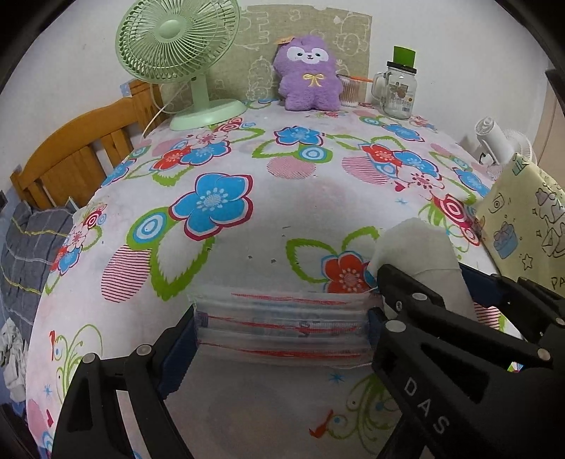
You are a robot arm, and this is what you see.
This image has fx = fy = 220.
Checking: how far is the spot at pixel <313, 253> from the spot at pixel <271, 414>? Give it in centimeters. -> About 10.9 cm
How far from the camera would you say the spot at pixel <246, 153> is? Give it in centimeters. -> About 25.6 cm
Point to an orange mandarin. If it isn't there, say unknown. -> unknown
